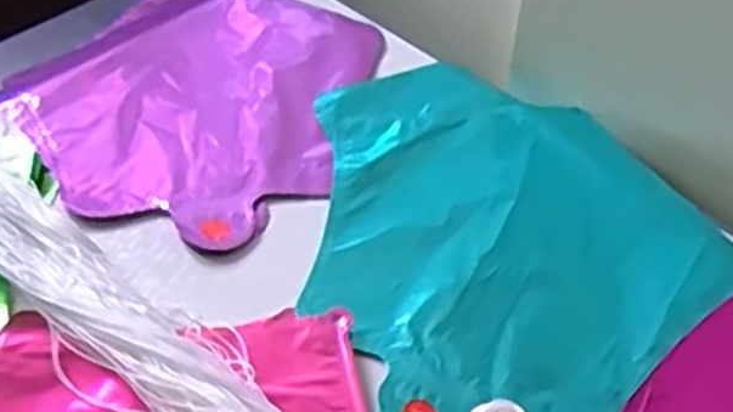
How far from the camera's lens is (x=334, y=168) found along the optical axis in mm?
557

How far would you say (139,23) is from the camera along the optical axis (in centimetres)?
68.5

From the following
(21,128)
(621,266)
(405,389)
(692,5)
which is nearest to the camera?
(405,389)

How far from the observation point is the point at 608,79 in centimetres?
66.0

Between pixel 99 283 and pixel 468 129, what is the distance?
24.4 cm

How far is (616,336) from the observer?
47.6 centimetres

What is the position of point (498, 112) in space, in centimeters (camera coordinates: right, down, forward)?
(8.3, -5.9, 59.6)

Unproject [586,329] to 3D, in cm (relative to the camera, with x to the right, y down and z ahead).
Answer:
(11.2, 6.3, 48.0)

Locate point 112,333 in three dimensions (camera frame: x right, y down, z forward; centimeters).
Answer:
(-12.1, 6.1, 44.9)

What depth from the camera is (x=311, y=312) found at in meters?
0.48

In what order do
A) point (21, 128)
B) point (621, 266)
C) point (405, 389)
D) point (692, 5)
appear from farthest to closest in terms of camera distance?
point (692, 5)
point (21, 128)
point (621, 266)
point (405, 389)

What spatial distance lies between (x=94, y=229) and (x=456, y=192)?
0.670ft

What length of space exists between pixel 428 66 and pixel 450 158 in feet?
0.31

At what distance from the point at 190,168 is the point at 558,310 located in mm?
227

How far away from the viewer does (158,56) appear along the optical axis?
0.63 m

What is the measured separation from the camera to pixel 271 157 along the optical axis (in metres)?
0.56

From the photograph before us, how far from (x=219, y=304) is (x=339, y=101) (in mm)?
177

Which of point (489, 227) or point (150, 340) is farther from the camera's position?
point (489, 227)

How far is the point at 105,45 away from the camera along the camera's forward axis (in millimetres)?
663

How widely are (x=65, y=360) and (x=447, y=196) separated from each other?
22.6 centimetres

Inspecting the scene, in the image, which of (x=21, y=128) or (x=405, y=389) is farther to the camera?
(x=21, y=128)

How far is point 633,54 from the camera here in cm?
65.8

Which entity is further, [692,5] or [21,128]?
[692,5]
